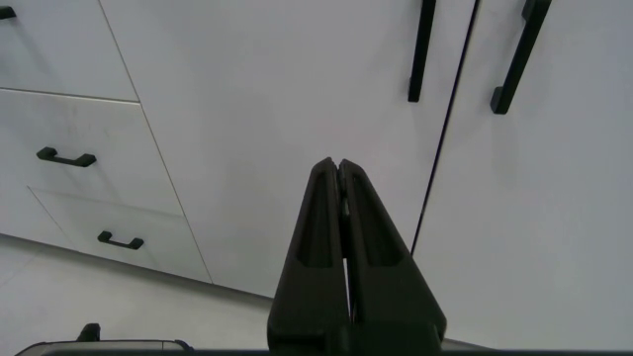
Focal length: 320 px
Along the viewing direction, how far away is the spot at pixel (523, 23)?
approx. 27.8 centimetres
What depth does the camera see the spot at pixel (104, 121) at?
approx. 48.1 centimetres
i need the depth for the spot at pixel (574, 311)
approx. 48.0 centimetres
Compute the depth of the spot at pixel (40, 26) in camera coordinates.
approx. 40.6 centimetres
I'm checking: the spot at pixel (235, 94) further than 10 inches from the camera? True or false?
true
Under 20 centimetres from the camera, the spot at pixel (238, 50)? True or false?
false
